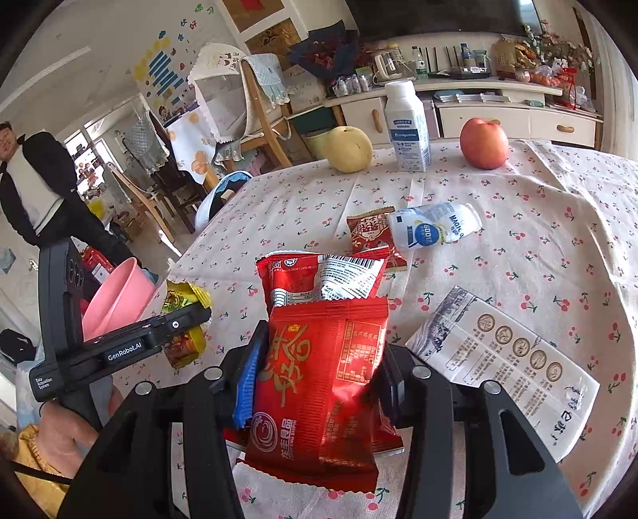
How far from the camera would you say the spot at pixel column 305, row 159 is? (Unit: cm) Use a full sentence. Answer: Seen from the camera, the spot at pixel column 305, row 159 lies at a depth of 172.0 cm.
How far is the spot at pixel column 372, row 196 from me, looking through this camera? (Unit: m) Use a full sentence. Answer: In camera coordinates, the spot at pixel column 372, row 196 has a depth of 0.317 m.
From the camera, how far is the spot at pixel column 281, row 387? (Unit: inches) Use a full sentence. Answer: From where the picture was taken, the spot at pixel column 281, row 387 is about 3.2 in away.
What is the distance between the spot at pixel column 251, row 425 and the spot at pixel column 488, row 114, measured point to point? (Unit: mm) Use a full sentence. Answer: The vector from the spot at pixel column 251, row 425 to the spot at pixel column 488, row 114 has a length of 1489 mm.
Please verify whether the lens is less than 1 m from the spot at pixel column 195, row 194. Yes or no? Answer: no
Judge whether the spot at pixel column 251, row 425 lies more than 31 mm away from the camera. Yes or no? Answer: yes
